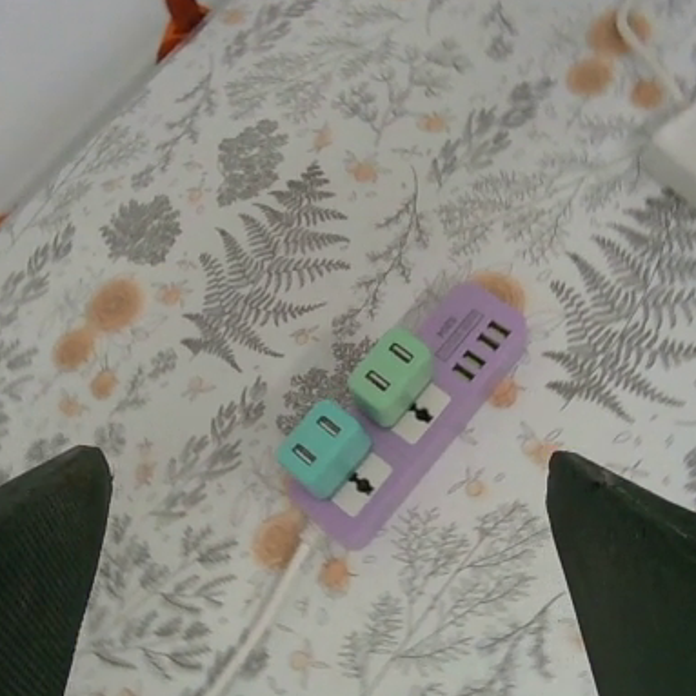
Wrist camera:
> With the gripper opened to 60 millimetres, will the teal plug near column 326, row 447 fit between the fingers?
Yes.
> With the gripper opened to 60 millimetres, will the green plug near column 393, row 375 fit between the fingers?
Yes.
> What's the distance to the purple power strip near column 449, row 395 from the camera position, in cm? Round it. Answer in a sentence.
Along the camera's viewing axis, the purple power strip near column 449, row 395 is 38 centimetres out.
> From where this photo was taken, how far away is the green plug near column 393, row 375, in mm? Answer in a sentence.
Looking through the camera, the green plug near column 393, row 375 is about 345 millimetres away.
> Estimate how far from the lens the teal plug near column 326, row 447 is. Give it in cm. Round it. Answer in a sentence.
The estimated depth of the teal plug near column 326, row 447 from the camera is 34 centimetres.
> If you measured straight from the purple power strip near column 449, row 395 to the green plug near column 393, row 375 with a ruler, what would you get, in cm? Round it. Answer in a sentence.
The distance of the purple power strip near column 449, row 395 from the green plug near column 393, row 375 is about 5 centimetres.
